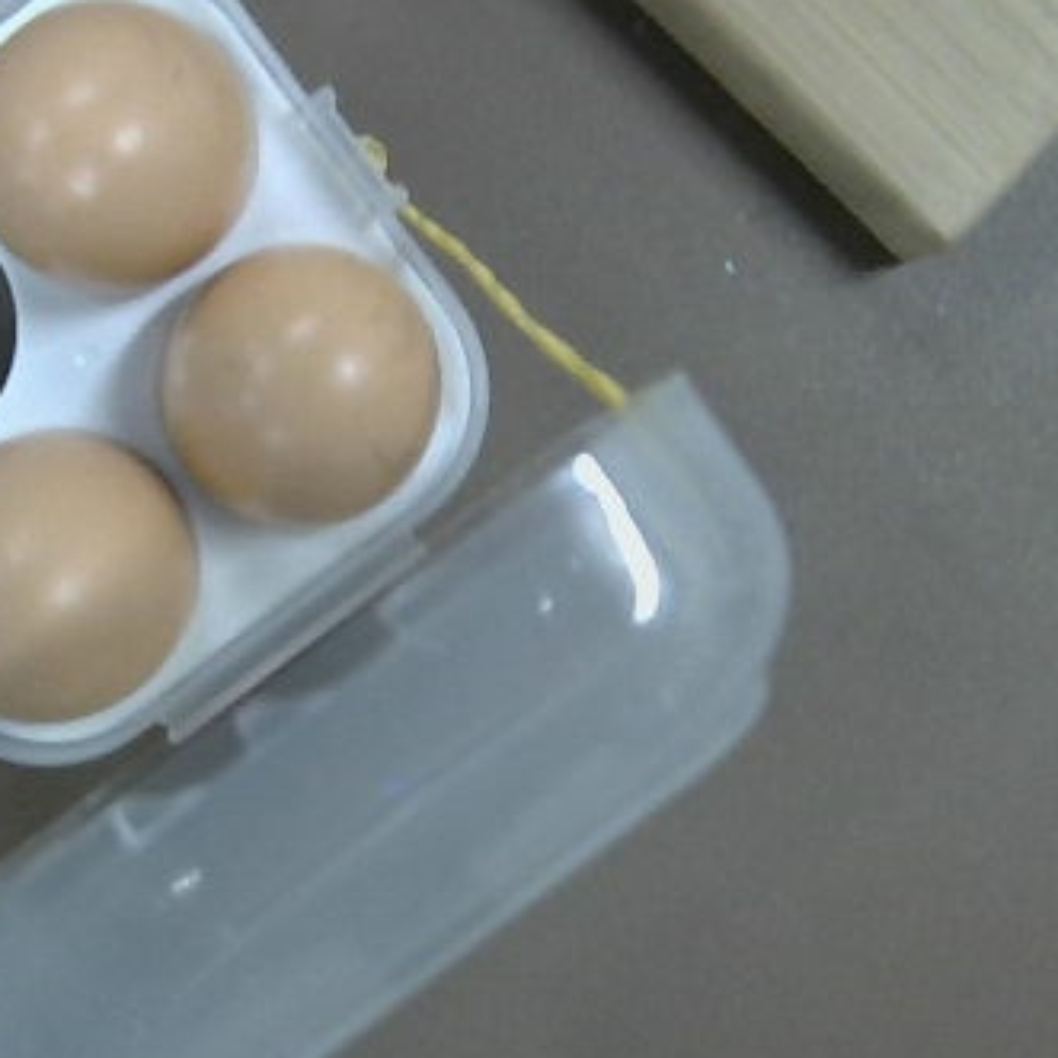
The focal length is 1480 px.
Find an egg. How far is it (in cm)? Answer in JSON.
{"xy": [113, 155], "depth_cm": 20.4}
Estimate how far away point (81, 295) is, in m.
0.226
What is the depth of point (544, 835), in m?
0.128
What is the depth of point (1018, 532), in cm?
26.2
